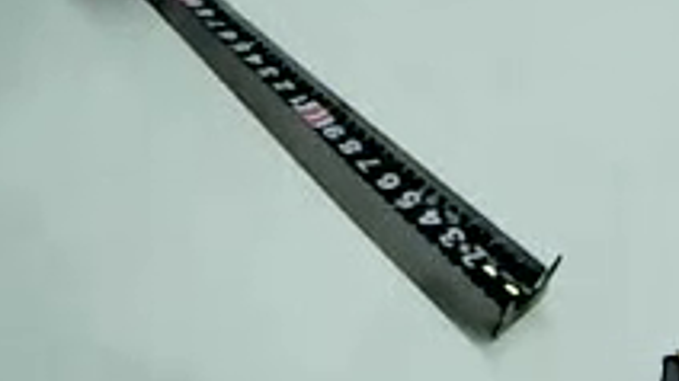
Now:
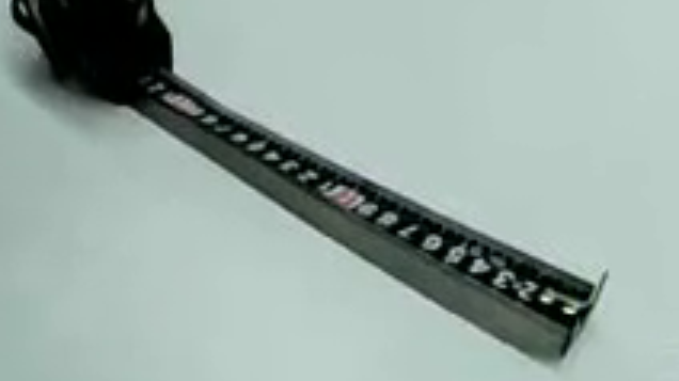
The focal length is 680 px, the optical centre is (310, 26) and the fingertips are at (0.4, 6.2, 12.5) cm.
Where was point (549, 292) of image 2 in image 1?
[495, 264]
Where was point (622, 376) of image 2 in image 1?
[571, 370]
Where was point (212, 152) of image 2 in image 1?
[201, 46]
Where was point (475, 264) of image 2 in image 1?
[427, 214]
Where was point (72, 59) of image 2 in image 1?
out of view
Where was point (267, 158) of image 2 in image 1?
[250, 60]
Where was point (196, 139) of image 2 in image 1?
[189, 30]
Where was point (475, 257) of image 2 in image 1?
[429, 207]
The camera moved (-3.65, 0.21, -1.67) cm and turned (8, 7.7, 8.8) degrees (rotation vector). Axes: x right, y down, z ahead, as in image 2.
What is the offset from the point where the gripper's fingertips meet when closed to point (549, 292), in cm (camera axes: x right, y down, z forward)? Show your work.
In image 1: (495, 264)
Lens distortion: too large to triangulate
Estimated depth ≈ 20.3 cm
Right of the camera ≈ 7.9 cm
Down from the camera ≈ 8.8 cm
From the fingertips = (right, down, depth) − fingertips = (7.9, 8.8, 20.3) − (0.4, 6.2, 12.5) = (7.5, 2.6, 7.8) cm
Between the fingers? no
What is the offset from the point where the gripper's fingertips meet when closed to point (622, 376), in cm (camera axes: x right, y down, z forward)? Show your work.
In image 1: (571, 370)
Lens distortion: too large to triangulate
Estimated depth ≈ 18.6 cm
Right of the camera ≈ 10.3 cm
Down from the camera ≈ 11.6 cm
From the fingertips = (right, down, depth) − fingertips = (10.3, 11.6, 18.6) − (0.4, 6.2, 12.5) = (9.9, 5.4, 6.1) cm
Between the fingers? no
